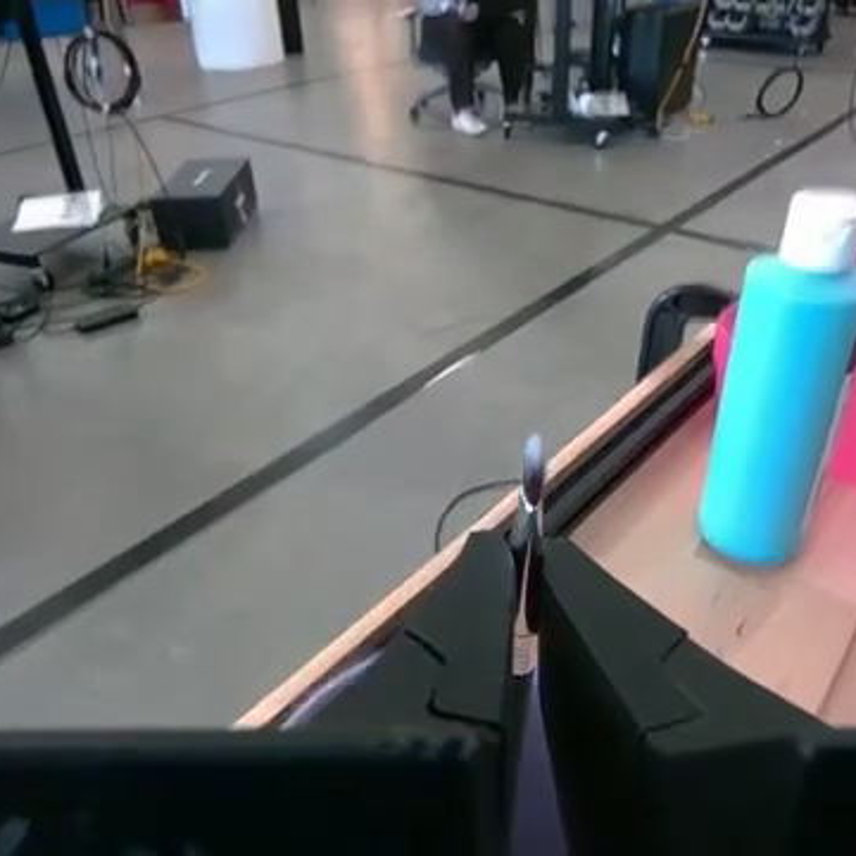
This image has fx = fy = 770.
The physical width of the blue bottle @ column 809, row 296 comes out to 0.05 m.
The maximum extent of the blue bottle @ column 809, row 296 is roughly 0.17 m.
